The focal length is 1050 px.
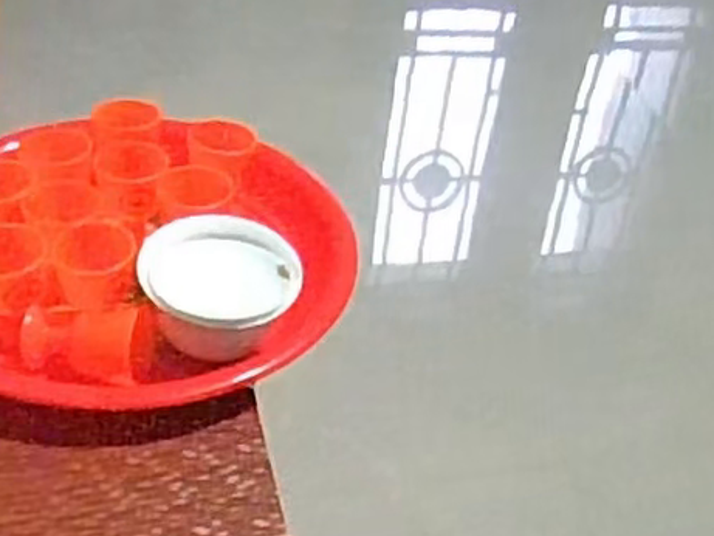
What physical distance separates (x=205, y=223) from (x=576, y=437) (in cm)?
84.9

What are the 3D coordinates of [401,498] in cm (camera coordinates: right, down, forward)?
(5.2, 26.7, 121.9)

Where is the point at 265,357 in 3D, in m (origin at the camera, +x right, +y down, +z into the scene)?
(-0.048, 0.047, 0.551)

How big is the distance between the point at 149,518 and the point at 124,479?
2.6cm

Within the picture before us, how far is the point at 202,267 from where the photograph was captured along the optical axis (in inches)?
21.30

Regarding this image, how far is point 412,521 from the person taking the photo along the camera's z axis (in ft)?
3.91

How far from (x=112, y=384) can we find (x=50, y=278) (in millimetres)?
65

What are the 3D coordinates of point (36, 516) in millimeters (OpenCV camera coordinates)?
(-148, 115, 481)

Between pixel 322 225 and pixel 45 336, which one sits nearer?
pixel 45 336

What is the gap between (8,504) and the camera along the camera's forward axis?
1.594ft

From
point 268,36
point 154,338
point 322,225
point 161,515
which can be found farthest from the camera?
point 268,36

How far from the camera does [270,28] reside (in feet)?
9.10

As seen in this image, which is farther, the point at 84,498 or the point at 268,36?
the point at 268,36

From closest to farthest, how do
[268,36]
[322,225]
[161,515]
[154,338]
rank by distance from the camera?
[161,515]
[154,338]
[322,225]
[268,36]

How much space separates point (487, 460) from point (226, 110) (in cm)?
175.4

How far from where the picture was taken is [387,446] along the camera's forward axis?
130.0 cm

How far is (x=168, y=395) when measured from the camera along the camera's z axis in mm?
526

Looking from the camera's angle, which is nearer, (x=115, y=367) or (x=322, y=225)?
(x=115, y=367)

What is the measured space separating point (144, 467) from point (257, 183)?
19.6 cm

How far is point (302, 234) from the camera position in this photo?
1.987ft

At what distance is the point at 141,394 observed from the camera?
52.4cm

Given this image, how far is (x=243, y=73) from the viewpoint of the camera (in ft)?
9.20
